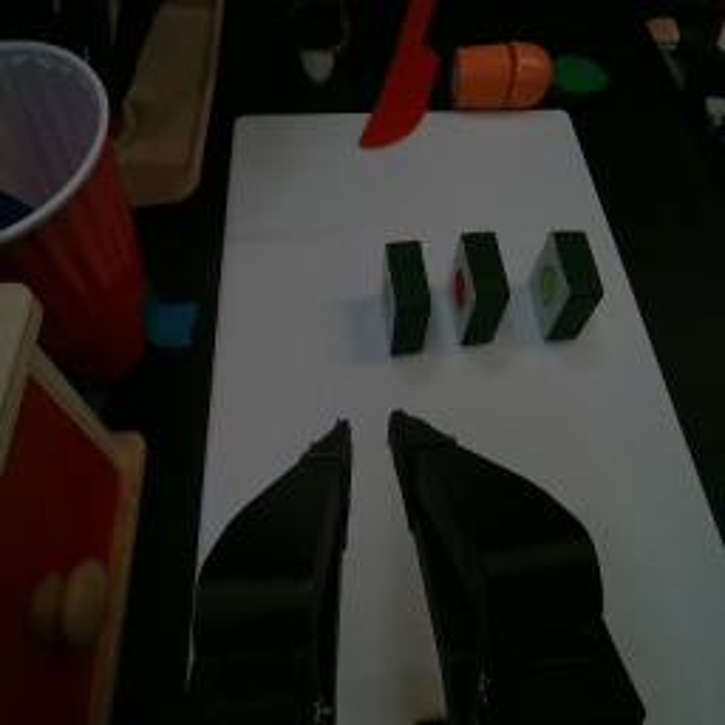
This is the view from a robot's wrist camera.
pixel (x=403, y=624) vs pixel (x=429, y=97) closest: pixel (x=403, y=624)
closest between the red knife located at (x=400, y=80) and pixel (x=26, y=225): pixel (x=26, y=225)
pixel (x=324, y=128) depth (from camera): 30.9 cm
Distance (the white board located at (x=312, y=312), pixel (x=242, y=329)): 4.1 cm
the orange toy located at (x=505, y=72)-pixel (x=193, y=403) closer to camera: pixel (x=193, y=403)
